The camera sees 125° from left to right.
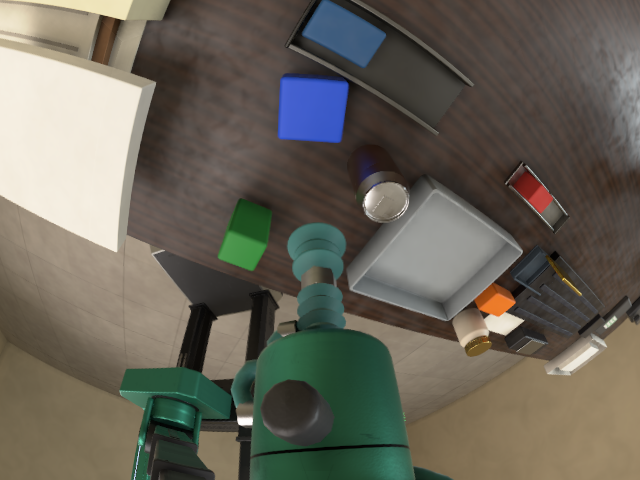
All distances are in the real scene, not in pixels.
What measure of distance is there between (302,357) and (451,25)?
0.398m

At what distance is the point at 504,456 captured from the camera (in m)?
2.303

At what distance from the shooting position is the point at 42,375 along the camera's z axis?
8.193 ft

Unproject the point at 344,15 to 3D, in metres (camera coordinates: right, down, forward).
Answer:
(0.026, -0.234, 0.244)

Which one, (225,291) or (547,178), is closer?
(547,178)

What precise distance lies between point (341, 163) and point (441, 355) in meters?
2.519

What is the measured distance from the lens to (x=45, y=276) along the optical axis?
5.090 ft

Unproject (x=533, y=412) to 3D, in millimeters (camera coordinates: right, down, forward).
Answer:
(2416, 1952, 2296)

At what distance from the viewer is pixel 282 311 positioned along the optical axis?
5.913ft

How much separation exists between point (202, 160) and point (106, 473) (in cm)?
441.1

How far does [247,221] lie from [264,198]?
0.055 metres

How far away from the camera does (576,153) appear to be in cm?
37.8

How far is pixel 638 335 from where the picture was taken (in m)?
1.531

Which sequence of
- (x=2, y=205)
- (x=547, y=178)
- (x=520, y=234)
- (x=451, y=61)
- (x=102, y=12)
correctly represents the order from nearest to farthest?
(x=102, y=12)
(x=451, y=61)
(x=547, y=178)
(x=520, y=234)
(x=2, y=205)

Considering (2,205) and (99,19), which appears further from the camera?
(2,205)

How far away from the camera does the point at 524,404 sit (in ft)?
8.040

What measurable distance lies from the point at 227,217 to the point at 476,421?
4.054m

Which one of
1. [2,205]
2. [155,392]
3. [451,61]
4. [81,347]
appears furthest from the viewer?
[81,347]

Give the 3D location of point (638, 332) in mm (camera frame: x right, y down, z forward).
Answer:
(3130, 909, 1542)

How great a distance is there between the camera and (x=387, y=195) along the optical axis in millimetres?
306

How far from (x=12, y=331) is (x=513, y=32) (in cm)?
489.9

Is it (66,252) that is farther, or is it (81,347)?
(81,347)

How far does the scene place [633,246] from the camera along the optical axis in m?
0.556
